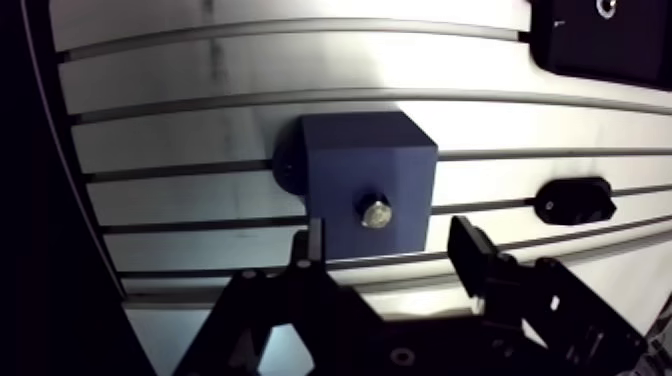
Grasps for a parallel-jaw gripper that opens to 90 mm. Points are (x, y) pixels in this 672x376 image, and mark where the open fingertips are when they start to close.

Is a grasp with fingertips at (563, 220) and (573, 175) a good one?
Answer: Yes

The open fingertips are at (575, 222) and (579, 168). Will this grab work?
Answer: Yes

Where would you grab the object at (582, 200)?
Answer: [[565, 229], [574, 164]]

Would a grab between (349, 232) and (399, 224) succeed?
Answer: No

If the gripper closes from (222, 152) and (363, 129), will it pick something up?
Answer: No

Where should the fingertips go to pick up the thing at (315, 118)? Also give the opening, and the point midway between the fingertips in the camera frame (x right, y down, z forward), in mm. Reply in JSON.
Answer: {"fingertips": [[322, 241], [436, 189]], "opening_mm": 84, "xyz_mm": [38, 16, 253]}

